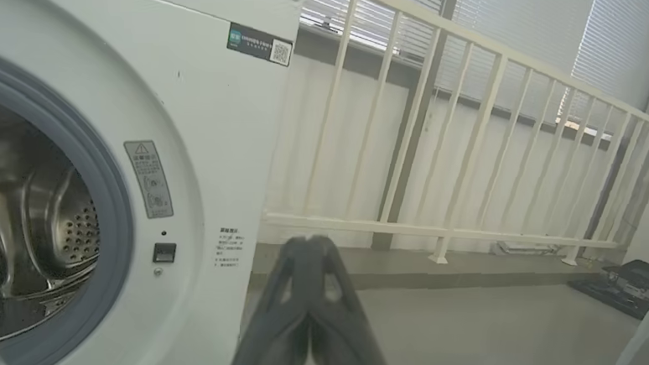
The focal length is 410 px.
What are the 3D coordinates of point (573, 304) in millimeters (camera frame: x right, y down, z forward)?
(1066, 521, 1774)

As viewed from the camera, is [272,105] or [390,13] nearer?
[272,105]

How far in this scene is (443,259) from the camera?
1.70 metres

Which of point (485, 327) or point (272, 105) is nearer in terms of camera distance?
point (272, 105)

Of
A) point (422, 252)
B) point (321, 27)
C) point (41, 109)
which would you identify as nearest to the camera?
point (41, 109)

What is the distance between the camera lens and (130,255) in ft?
1.34

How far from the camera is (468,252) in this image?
1.82 metres

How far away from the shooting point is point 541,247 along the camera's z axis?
1.98 metres

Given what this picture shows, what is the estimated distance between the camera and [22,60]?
32.0 cm

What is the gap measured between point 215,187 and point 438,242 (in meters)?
1.41

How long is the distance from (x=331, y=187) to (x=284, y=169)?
0.633ft

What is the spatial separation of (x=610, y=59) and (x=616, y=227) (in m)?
0.87

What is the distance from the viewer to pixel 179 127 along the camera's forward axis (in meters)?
0.39

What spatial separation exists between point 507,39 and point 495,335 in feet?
3.65

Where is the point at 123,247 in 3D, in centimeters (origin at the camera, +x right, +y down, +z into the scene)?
(-19.5, 6.3, 40.1)

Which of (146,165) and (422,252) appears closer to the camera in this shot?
(146,165)

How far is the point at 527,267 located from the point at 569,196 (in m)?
0.39

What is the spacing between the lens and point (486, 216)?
1.71 meters

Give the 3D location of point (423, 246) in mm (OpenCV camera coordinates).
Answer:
(422, 273, 1767)

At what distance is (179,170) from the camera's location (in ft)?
1.33

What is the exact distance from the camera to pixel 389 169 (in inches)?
60.89

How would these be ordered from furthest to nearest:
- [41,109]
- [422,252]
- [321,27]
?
[422,252]
[321,27]
[41,109]

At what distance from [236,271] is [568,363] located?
1.28m
